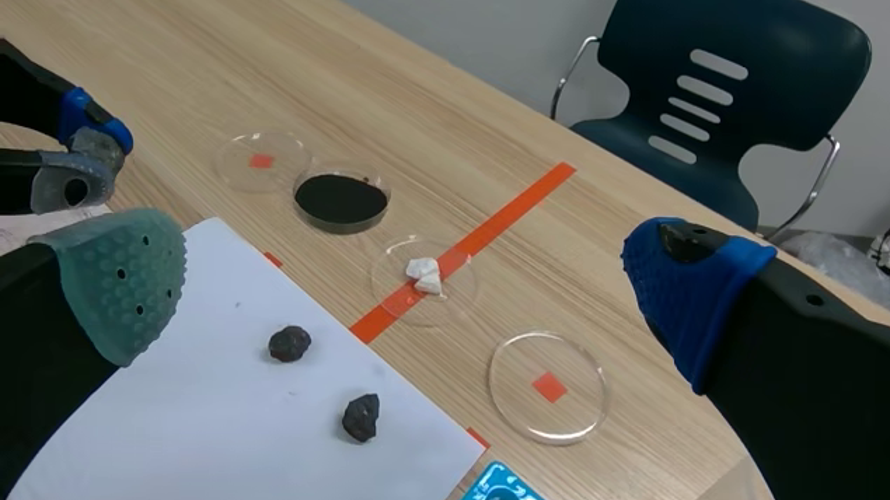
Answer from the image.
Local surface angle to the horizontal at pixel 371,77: 0 degrees
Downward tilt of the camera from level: 47 degrees
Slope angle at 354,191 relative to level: 5 degrees
